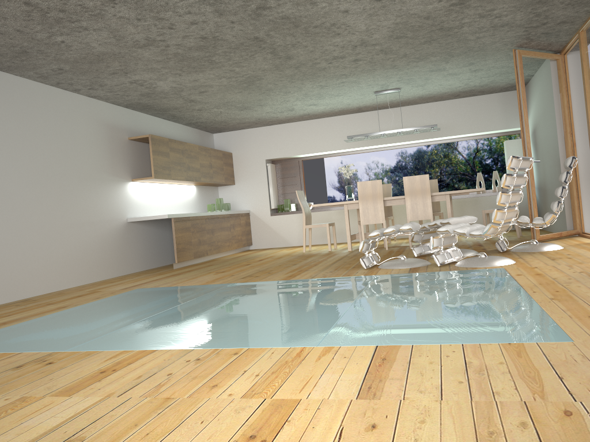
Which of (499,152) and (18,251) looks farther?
(499,152)

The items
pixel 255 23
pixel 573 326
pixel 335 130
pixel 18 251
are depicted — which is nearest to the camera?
pixel 573 326

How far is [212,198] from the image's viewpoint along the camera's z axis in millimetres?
10241

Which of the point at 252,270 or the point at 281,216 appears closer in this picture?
the point at 252,270

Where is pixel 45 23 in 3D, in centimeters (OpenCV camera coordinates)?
(-213, -155, 435)

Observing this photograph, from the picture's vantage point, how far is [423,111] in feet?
31.0

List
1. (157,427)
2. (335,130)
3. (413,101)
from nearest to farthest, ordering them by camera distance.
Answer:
(157,427), (413,101), (335,130)

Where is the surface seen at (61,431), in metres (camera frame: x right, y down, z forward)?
(-0.76, 0.74, 1.67)

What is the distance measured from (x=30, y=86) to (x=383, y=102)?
5593mm

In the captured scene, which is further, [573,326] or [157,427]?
[573,326]

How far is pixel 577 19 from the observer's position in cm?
553

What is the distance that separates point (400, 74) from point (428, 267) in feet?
10.8

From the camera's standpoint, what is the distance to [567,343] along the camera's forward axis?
6.94 feet

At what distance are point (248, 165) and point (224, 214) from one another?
1.59 metres

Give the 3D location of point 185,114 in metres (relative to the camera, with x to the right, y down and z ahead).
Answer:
(-1.81, -1.51, 8.44)

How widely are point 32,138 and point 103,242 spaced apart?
1685mm

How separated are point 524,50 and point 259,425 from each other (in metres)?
6.24

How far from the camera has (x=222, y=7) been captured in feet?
14.3

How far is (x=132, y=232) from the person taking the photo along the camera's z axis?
24.6ft

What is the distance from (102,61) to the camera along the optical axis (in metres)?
5.46

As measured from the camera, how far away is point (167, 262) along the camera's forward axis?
8.36 m

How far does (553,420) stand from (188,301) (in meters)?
3.23

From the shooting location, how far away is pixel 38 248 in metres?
5.73
